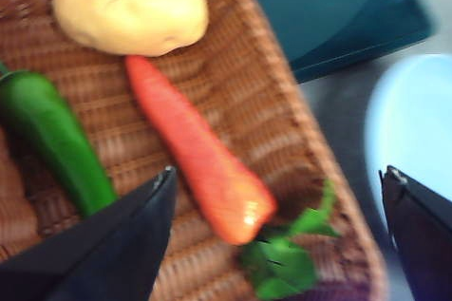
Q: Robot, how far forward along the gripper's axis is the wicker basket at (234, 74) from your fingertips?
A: Approx. 18.4 centimetres.
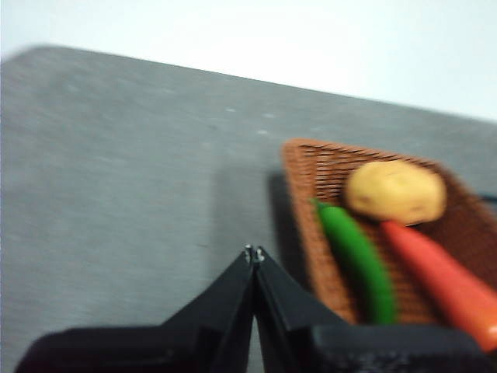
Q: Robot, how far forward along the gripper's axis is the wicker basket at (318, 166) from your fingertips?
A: Approx. 25.3 centimetres.
